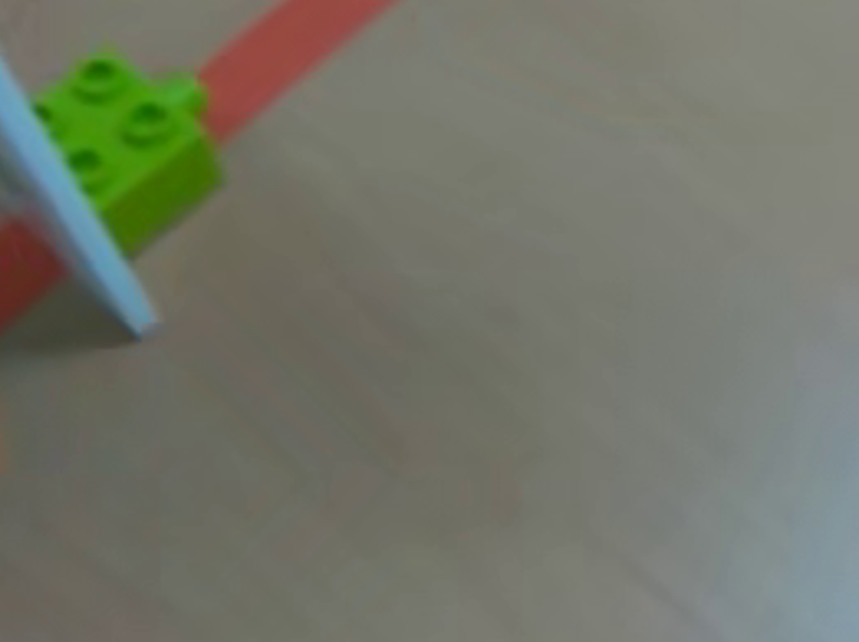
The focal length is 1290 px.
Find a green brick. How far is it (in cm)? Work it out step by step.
Location: (133, 139)
Edge pixels: (89, 57), (187, 209)
Apparent span = sqrt((187 - 89)^2 + (209 - 57)^2) = 181 px
Real span: about 3.8 cm
Distance from the camera = focal length * real span / apparent span = 1290 * 3.8 / 181 = 27.1 cm
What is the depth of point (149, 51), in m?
0.297
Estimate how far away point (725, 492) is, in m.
0.256
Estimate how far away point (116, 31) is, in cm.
29.9
